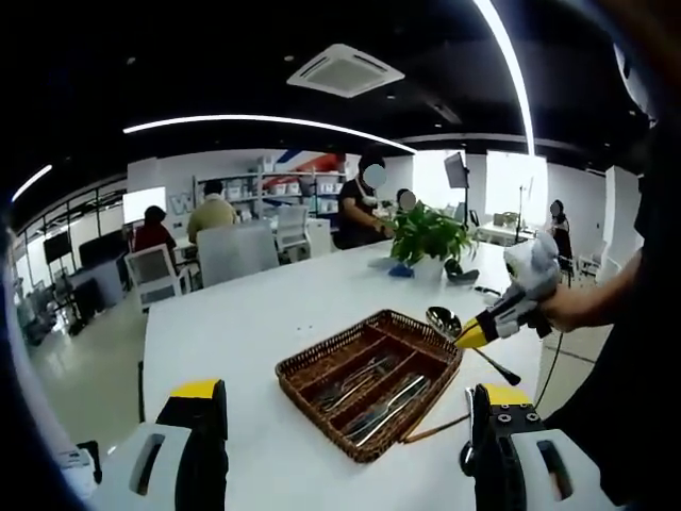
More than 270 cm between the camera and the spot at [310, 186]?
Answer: yes
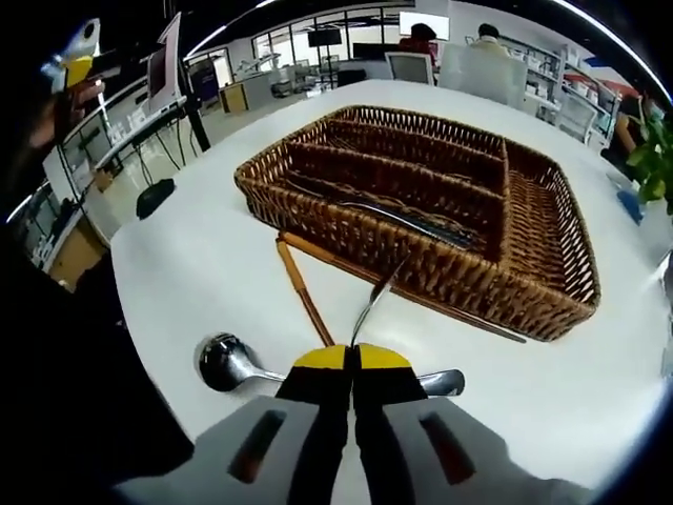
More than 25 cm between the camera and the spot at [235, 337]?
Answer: no
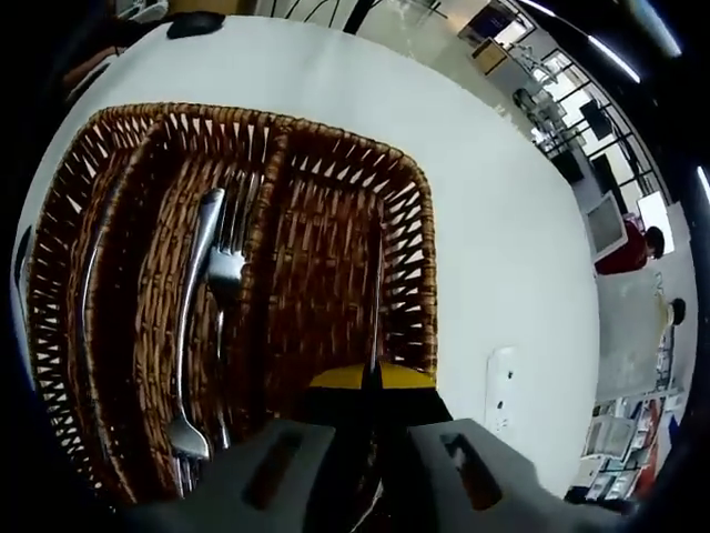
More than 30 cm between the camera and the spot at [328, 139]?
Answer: no
